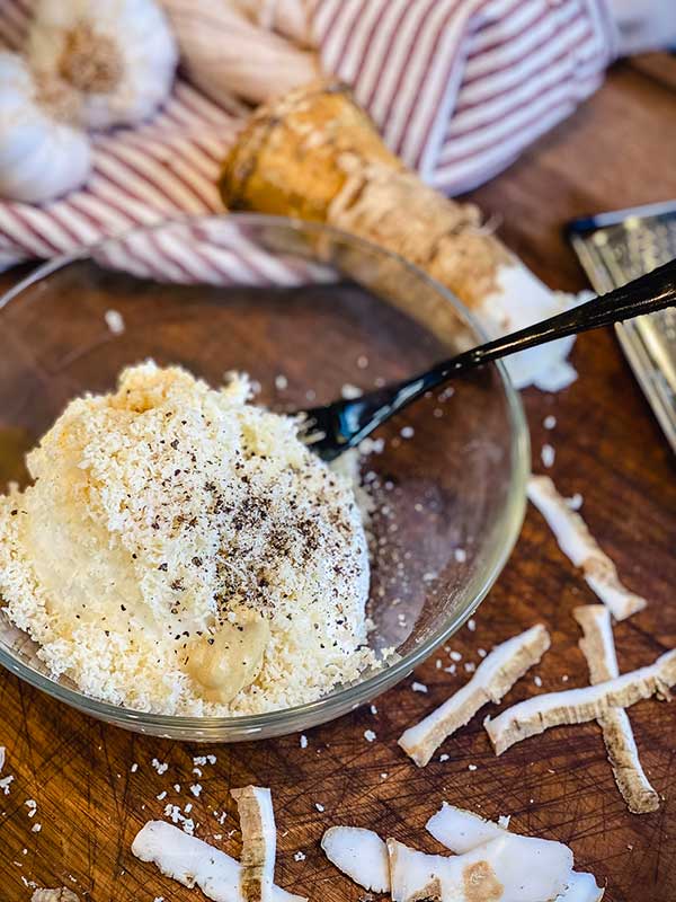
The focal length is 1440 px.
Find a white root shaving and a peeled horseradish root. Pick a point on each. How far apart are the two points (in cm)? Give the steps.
White root shaving: pixel (615, 717), depth ≈ 41.1 cm
Peeled horseradish root: pixel (389, 214), depth ≈ 49.0 cm
Gap across the image ≈ 16.8 cm
Depth gap = 49.0 - 41.1 = 7.9 cm
Distance = √(gap across the image² + depth gap²) = √(16.8² + 7.9²) = 18.6 cm
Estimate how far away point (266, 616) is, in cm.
38.0
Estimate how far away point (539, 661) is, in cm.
42.1
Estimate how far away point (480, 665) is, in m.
0.42
